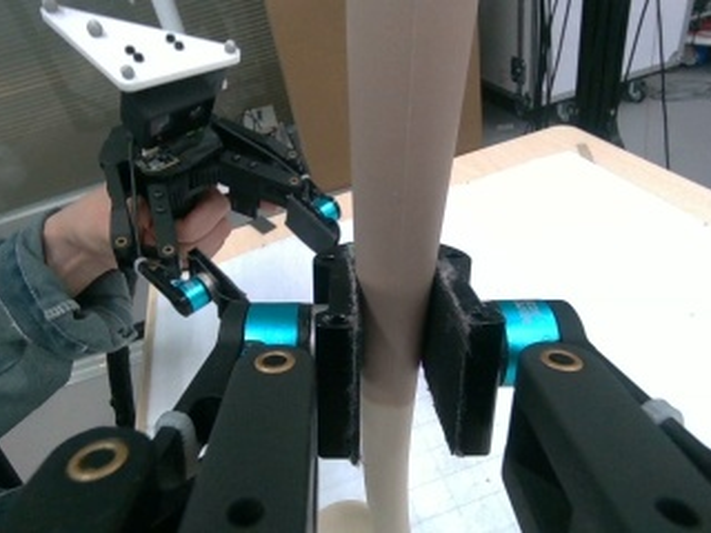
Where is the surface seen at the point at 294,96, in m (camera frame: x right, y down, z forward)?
(-0.230, -0.637, 1.800)

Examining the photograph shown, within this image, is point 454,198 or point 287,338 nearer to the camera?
point 287,338

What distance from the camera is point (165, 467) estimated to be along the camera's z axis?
0.201ft

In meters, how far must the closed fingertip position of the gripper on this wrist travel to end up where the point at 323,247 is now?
0.162

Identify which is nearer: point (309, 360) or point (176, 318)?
point (309, 360)

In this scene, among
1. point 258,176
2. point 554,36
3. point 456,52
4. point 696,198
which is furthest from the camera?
point 554,36

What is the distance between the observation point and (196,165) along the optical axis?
27.6 centimetres

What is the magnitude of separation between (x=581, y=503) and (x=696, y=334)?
14.17 inches

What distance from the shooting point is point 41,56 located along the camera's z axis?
7.028 ft

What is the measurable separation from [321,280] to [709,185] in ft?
6.272

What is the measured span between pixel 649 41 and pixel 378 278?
253.9 cm

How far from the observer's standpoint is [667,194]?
1.659ft

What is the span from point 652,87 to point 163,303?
98.27 inches

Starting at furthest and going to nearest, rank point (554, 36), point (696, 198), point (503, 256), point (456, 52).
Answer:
1. point (554, 36)
2. point (696, 198)
3. point (503, 256)
4. point (456, 52)

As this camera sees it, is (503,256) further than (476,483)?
Yes

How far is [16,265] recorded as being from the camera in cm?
33.6

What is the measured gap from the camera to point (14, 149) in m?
2.300

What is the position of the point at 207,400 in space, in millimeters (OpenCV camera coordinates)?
(-23, 21, 74)

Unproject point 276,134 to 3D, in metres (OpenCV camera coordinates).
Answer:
(-0.369, -0.616, 2.235)

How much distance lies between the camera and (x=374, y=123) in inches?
2.81

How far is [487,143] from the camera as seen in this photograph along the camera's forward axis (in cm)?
207.7

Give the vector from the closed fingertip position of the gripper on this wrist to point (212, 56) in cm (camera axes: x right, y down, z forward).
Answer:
(-8.2, -12.2, 14.4)

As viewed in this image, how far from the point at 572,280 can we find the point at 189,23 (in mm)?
2351

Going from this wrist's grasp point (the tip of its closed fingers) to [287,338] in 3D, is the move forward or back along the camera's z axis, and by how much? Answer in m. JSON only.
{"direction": "back", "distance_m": 0.029}

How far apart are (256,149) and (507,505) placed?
0.254m

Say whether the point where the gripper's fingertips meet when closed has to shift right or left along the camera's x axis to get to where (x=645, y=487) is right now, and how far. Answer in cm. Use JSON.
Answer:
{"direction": "right", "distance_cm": 2.5}

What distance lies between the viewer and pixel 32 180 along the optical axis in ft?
7.873
